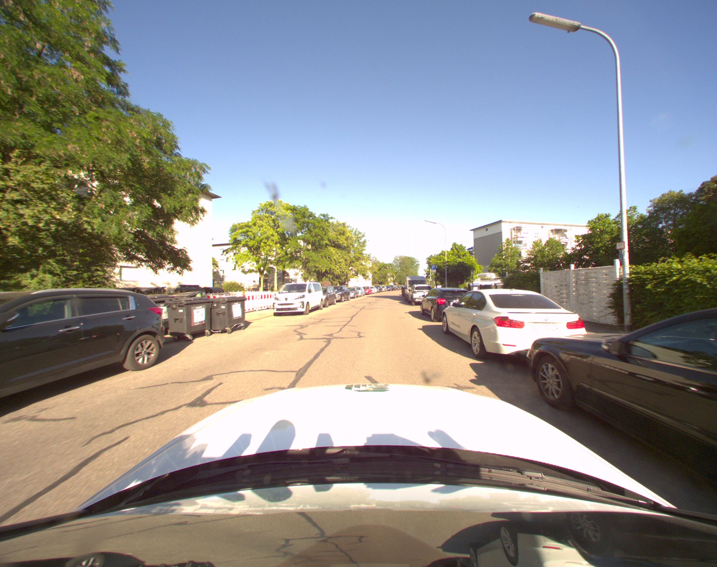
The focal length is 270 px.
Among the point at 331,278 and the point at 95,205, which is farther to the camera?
the point at 331,278

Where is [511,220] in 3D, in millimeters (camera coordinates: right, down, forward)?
(35447, -14627, 64482)

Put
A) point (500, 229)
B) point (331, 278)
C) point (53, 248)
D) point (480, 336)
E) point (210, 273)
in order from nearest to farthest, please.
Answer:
point (480, 336) < point (53, 248) < point (210, 273) < point (331, 278) < point (500, 229)

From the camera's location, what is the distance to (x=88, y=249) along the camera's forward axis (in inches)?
333

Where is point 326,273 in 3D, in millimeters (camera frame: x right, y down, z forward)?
(-7472, -1578, 54079)

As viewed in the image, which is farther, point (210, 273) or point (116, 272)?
point (210, 273)

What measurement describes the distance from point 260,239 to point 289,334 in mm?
35688

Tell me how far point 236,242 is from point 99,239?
38.7 metres

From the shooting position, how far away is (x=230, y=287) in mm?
32436

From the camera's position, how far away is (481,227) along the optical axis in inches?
2805

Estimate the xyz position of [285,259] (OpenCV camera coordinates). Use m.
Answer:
(-11.40, -3.18, 39.08)

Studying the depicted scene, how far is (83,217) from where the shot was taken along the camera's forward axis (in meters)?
7.79

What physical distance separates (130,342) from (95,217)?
5.56 meters

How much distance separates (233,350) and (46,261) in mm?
6242

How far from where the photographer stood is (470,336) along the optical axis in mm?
6080

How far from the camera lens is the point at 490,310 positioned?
520 centimetres

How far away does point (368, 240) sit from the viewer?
69.4 m

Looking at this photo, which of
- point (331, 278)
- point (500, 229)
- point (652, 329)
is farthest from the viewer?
point (500, 229)

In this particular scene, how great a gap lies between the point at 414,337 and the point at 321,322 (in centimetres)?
478

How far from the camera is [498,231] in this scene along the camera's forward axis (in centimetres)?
6600

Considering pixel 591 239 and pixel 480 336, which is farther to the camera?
pixel 591 239

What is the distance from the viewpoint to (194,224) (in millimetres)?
9810

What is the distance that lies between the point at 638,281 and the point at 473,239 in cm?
7227
